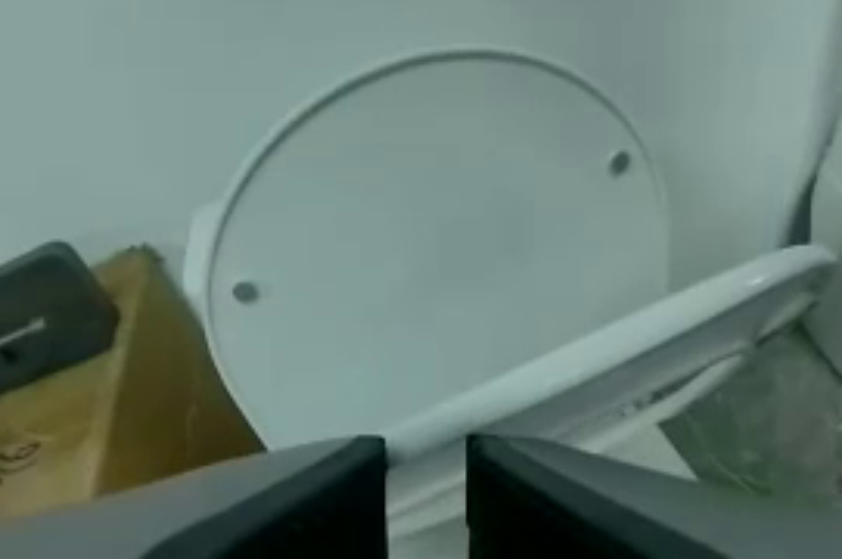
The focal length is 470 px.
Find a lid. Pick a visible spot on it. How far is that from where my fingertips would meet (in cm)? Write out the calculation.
Where the fingertips would meet: at (466, 427), depth ≈ 11.0 cm
Lid: at (452, 215), depth ≈ 31.8 cm
Forward = object depth - fingertip depth = 31.8 - 11.0 = 20.8 cm
Right of the fingertips ≈ 0.4 cm
Down from the fingertips ≈ -5.1 cm
Total distance = √(forward² + right² + down²) = √(20.8² + 0.4² + (-5.1)²) = 21.4 cm
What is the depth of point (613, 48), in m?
0.555
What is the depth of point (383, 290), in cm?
32.6
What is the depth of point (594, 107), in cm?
31.8
